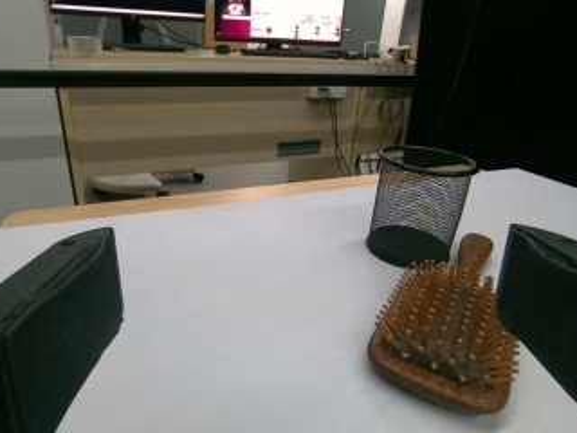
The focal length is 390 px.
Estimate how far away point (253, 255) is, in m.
0.378
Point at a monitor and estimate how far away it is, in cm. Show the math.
Pixel: (273, 22)
Opposite edges: (215, 24), (341, 24)
Span in the image = 341 - 215 = 126 px
Real span ≈ 59.3 cm
Distance from the camera = focal length × real span / span in the image = 390 × 59.3 / 126 = 183.5 cm
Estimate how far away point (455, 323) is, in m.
0.249
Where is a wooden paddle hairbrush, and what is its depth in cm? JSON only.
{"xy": [442, 349], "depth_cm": 23.0}
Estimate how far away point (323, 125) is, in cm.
169.6
